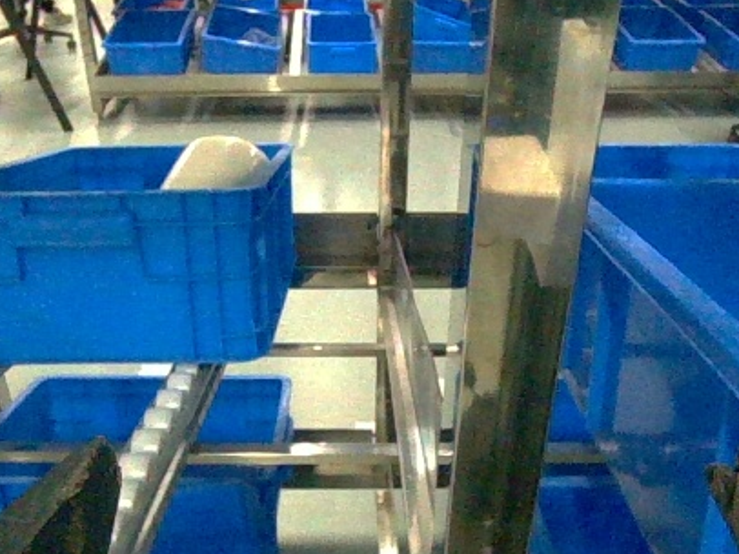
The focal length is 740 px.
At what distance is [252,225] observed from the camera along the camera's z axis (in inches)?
25.60

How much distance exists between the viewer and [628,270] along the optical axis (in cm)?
42.4

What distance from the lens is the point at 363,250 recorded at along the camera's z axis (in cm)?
107.5

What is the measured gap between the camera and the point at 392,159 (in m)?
1.01

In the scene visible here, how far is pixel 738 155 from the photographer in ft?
3.37

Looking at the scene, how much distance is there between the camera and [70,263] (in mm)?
640

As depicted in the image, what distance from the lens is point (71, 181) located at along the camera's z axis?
1.00m

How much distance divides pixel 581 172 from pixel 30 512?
0.20 metres

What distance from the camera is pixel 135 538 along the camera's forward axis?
1.554ft

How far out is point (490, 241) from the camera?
0.837ft

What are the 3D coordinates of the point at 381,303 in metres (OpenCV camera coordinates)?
(0.016, 0.035, 0.965)

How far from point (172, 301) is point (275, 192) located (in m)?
0.18

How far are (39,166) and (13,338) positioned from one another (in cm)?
34.2

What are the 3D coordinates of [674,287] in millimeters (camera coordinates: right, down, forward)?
(157, 5, 377)

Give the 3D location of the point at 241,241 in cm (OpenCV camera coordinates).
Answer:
(-11.2, -3.1, 64.7)
